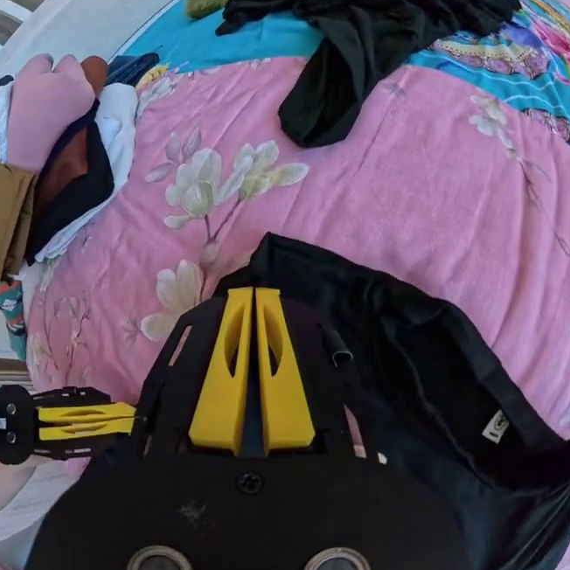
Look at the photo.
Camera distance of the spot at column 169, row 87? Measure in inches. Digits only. 13.4
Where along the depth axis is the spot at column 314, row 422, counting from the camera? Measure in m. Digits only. 0.062
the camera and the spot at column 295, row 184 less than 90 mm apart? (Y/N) N
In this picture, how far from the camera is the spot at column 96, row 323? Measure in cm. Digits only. 27.4
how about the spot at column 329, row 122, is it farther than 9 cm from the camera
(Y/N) Y
